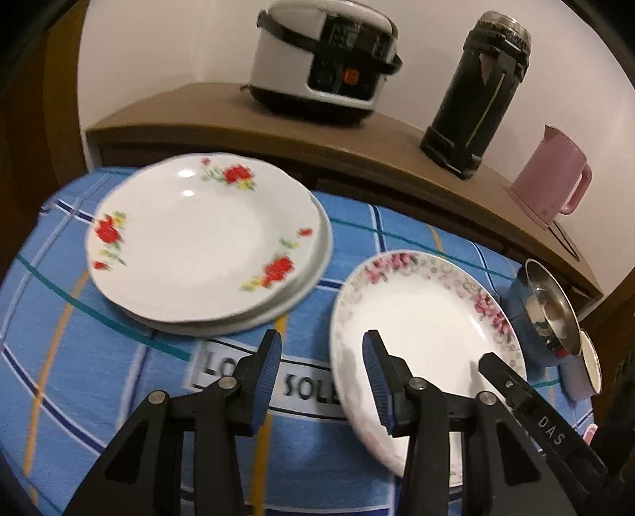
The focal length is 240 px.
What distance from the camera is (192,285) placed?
5.79 inches

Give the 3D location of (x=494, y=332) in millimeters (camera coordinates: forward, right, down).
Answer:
(171, 155, 53)

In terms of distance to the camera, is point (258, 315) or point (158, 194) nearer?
point (258, 315)

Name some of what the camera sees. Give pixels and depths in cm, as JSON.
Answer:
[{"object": "red-flowered plate", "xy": [203, 242], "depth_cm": 17.2}]

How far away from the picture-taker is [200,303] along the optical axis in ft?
0.39

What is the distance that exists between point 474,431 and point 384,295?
124 millimetres

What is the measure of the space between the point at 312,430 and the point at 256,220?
0.524 ft

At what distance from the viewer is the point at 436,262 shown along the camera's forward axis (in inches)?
7.43

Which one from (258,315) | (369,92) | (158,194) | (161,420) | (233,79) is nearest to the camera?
(161,420)

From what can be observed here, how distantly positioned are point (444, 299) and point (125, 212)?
273 mm

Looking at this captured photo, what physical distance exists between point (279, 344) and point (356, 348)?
53 mm

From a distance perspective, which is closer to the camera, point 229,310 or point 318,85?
point 229,310

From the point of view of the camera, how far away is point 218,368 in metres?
0.12

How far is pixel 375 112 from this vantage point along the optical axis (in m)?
0.50

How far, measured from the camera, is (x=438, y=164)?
0.33 metres

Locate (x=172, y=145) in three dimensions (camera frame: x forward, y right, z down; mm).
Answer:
(237, -187, -162)

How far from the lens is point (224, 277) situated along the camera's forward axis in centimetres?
15.7

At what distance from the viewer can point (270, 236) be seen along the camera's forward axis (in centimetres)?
18.0
